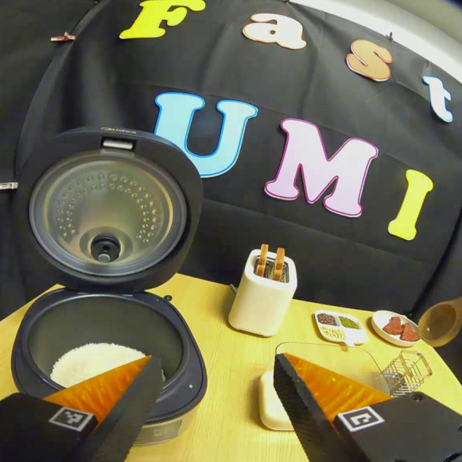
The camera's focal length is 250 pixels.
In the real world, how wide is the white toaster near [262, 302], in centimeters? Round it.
about 12 cm
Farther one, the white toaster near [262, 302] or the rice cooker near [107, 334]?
the white toaster
